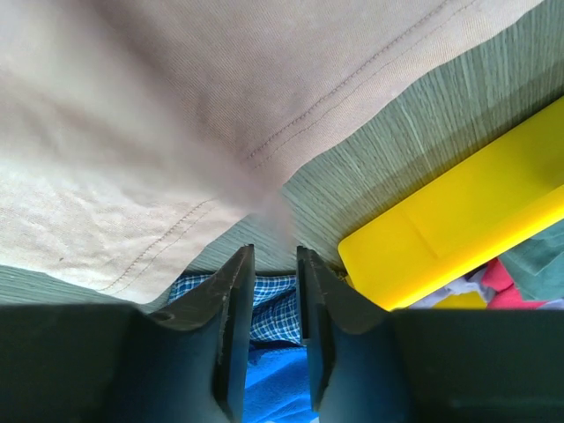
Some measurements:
estimated depth of the point at <75, 276> (m): 0.163
the point at <447, 84> camera depth (m): 0.164
farther of the point at <180, 151> and the point at <394, 136>: point at <394, 136>
the point at <451, 26> or the point at <540, 344> farther away: point at <451, 26>
the point at <277, 52> distance from viewpoint (m): 0.123
3D dist the point at <75, 276> to the point at <447, 84> (m): 0.200
